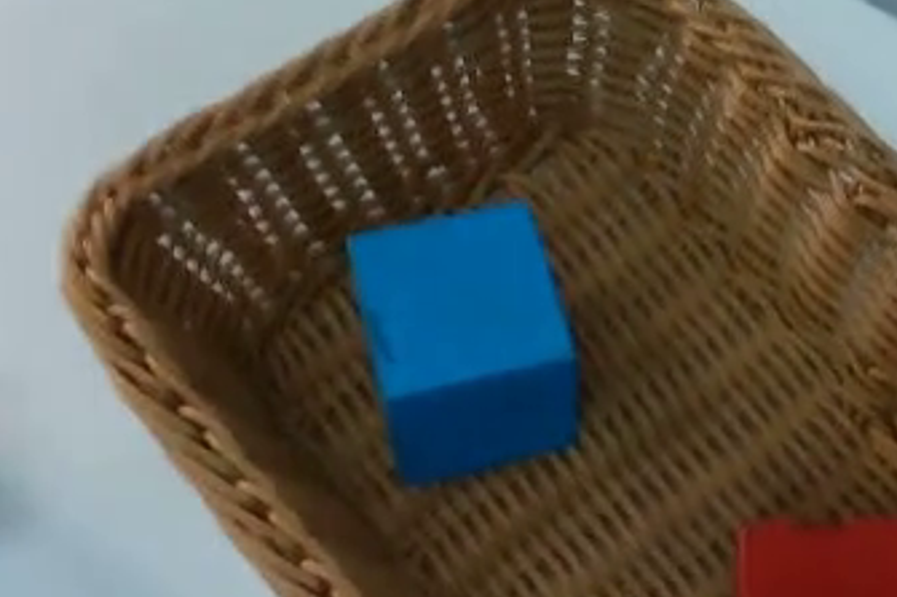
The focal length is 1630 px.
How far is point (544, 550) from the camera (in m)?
0.435
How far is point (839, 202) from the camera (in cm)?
43.9
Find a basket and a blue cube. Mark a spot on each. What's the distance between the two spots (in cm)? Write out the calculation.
Basket: at (809, 346), depth ≈ 46.6 cm
Blue cube: at (472, 352), depth ≈ 40.4 cm
Difference across the image ≈ 9.1 cm
Depth difference = 46.6 - 40.4 = 6.2 cm
Total distance = sqrt(difference across the image^2 + depth difference^2) = sqrt(9.1^2 + 6.2^2) = 11.0 cm
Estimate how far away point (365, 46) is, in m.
0.448
